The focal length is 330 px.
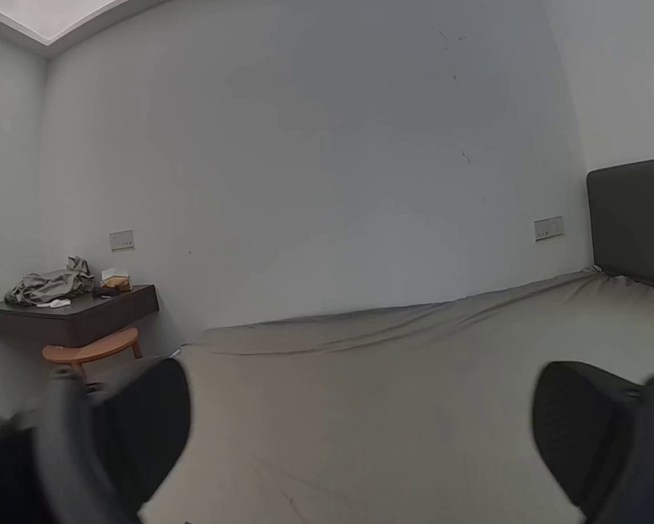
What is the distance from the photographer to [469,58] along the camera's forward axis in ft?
4.071

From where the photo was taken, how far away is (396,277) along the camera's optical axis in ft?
4.734

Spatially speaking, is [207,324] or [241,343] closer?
[241,343]

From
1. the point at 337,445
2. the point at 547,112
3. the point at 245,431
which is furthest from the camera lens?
the point at 547,112

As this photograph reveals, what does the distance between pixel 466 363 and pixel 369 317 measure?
1.950ft

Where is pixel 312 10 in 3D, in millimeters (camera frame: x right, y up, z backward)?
(-103, 1236, -1289)

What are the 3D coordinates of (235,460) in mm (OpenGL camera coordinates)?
(-202, -428, -611)

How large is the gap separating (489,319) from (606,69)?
4.047 feet

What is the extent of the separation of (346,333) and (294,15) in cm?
151.6

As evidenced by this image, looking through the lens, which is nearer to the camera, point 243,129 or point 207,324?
point 243,129

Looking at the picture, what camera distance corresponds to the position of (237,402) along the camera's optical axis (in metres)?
0.860

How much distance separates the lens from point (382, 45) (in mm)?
1283

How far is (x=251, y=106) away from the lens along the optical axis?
1.397m

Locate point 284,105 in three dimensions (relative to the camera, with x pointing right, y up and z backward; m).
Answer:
(-0.208, 0.715, -1.380)

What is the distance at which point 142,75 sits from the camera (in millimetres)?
1434

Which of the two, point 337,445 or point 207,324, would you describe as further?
point 207,324

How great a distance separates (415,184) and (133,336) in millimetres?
1371

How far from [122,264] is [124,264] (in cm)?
1.8

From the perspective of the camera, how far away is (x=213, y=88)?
4.605 ft

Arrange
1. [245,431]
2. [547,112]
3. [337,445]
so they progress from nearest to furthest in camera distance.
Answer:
[337,445] < [245,431] < [547,112]

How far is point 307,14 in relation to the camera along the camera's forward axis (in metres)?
1.295

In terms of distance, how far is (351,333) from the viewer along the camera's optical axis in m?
1.257

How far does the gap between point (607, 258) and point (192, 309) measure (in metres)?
2.064
